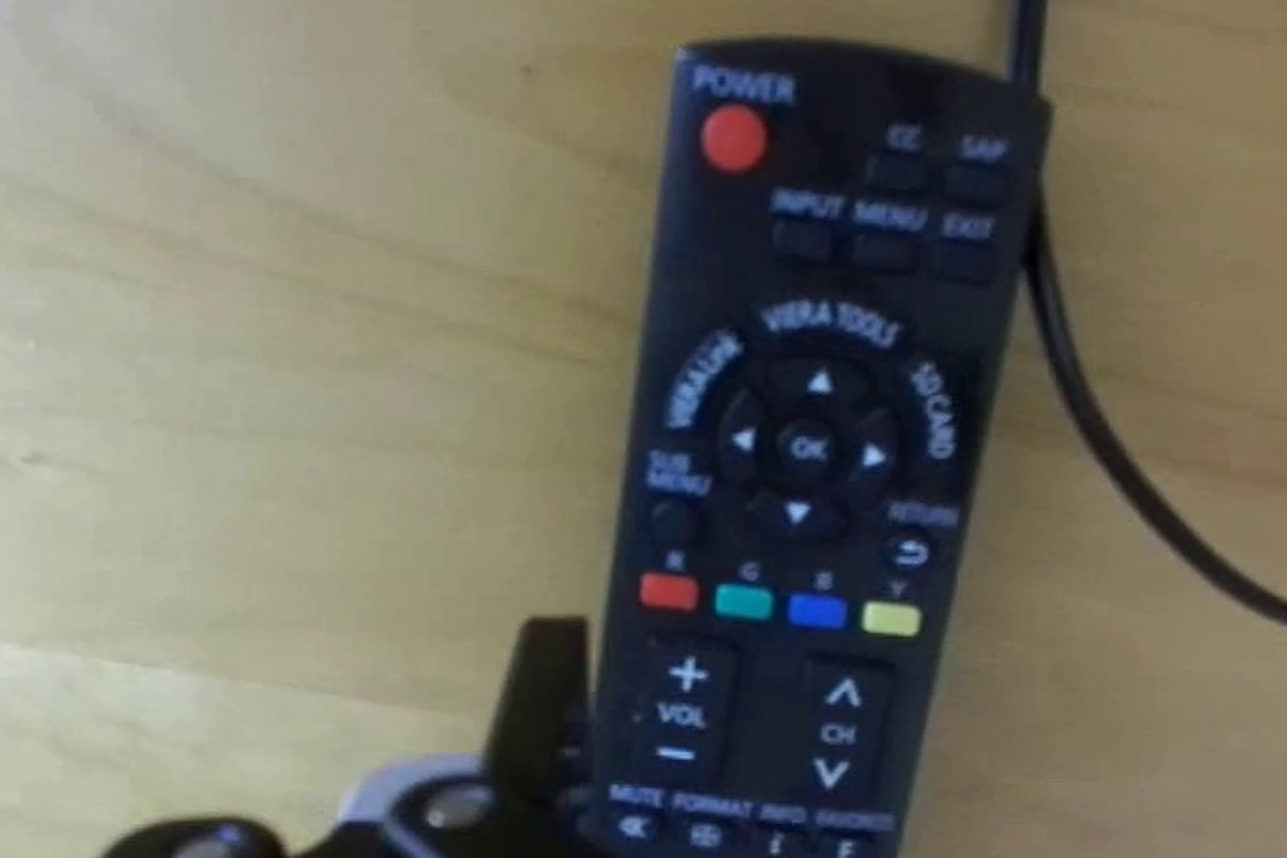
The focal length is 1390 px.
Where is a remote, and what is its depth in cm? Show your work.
Location: (849, 169)
Edge pixels: (625, 474), (965, 525)
Span in pixels = √((965 − 625)² + (525 − 474)²) = 344 px
Physical span ≈ 4.9 cm
Distance = focal length × physical span ÷ span in pixels = 1390 × 4.9 ÷ 344 = 19.8 cm
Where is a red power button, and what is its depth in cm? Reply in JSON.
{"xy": [732, 125], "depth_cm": 18.3}
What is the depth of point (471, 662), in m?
0.23
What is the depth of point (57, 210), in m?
0.21
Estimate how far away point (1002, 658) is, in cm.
23.6
